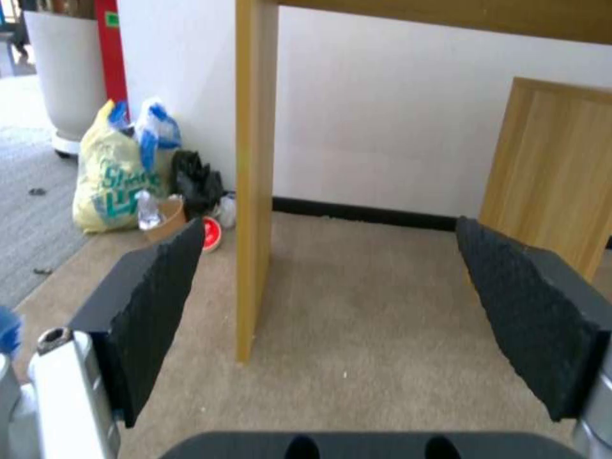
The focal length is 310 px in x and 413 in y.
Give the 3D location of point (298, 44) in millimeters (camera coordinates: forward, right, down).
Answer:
(1089, -28, -489)

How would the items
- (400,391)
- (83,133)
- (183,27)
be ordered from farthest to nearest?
(83,133) → (183,27) → (400,391)

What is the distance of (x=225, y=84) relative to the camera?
113.6cm

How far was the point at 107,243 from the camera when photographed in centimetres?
100.0

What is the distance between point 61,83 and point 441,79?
5.061 ft

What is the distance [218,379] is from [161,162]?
2.143 ft

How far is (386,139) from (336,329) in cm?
63.5

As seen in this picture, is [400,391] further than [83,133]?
No

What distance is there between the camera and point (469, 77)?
1.11m

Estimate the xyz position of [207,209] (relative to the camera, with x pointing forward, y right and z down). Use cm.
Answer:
(109.9, -34.6, -5.3)

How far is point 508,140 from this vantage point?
0.86 meters

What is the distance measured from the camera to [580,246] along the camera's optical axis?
2.056 ft

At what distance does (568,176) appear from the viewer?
663 millimetres

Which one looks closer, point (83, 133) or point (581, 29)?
point (581, 29)

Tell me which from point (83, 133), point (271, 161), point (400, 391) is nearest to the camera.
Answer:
point (400, 391)

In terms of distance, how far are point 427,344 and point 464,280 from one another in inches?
13.14

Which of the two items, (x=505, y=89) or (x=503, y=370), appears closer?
(x=503, y=370)

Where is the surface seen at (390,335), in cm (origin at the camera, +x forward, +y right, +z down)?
(80.5, 21.9, 20.8)

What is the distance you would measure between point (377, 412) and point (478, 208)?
2.950 feet

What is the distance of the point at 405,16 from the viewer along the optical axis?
2.644 feet

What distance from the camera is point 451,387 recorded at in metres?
0.70

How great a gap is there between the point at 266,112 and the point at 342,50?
539 millimetres

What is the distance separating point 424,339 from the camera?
0.81m
